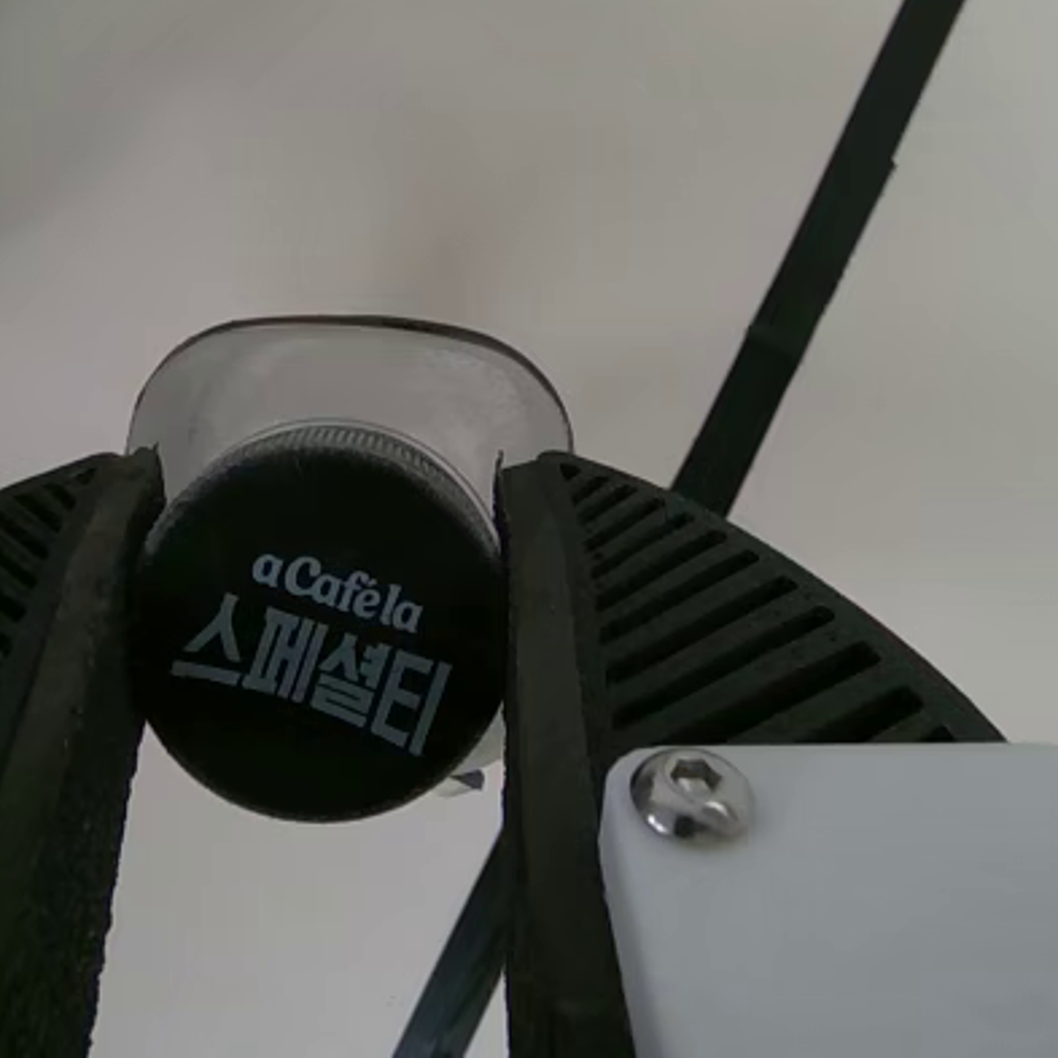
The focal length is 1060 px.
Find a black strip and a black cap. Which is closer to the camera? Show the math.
Black strip: at (862, 162), depth ~ 33.6 cm
Black cap: at (324, 598), depth ~ 9.9 cm
Depths: 9.9 < 33.6
Closer: black cap
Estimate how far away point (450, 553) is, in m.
0.10
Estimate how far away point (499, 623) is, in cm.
9.9
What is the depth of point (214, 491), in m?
0.10
